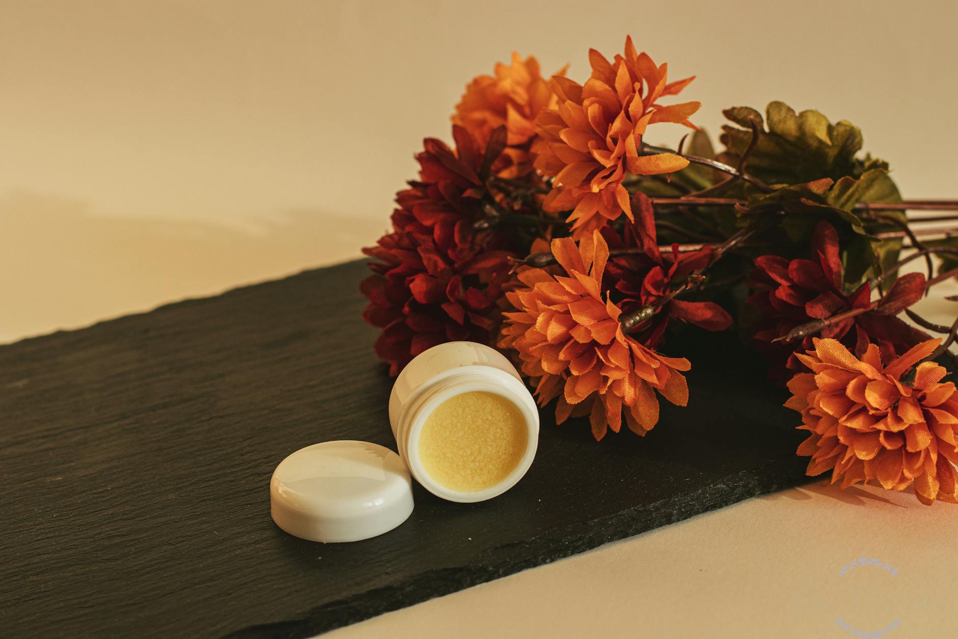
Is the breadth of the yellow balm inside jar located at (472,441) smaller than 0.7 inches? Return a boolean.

false

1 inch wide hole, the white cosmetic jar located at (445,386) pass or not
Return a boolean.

false

